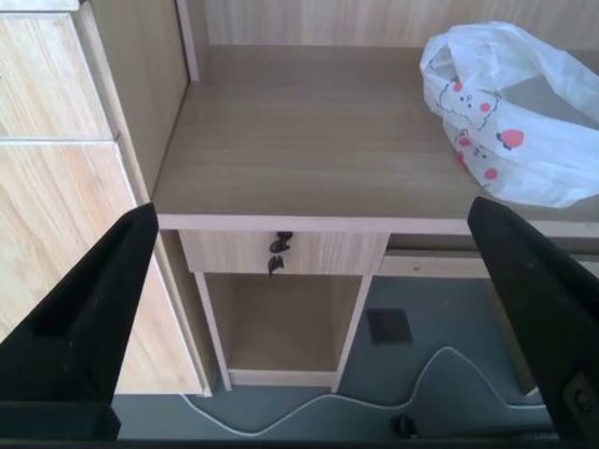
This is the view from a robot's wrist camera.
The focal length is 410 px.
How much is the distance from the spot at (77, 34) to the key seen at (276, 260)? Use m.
0.352m.

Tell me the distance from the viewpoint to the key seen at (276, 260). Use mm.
573mm.

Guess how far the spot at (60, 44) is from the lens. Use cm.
35.1cm.

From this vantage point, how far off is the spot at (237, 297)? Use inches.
43.0in.

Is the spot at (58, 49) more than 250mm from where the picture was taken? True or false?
True.

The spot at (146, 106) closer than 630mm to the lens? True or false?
True.

